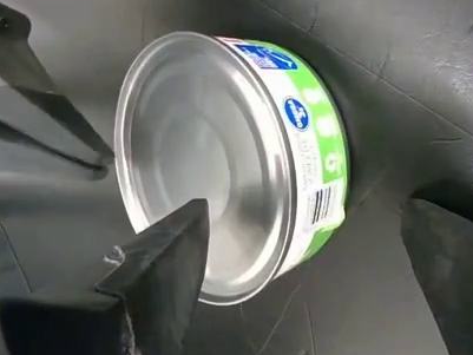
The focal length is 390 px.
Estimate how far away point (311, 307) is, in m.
0.143
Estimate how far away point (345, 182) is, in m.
0.119
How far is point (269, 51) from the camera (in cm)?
11.5
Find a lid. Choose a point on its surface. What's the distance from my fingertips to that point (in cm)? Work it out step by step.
Where the fingertips would meet: at (316, 219), depth: about 10.9 cm
Lid: at (199, 145), depth: about 11.7 cm
Forward = object depth - fingertip depth = 11.7 - 10.9 = 0.8 cm
Right of the fingertips: about -3.4 cm
Down from the fingertips: about -2.1 cm
Total distance = sqrt(forward^2 + right^2 + down^2) = sqrt(0.8^2 + (-3.4)^2 + (-2.1)^2) = 4.1 cm
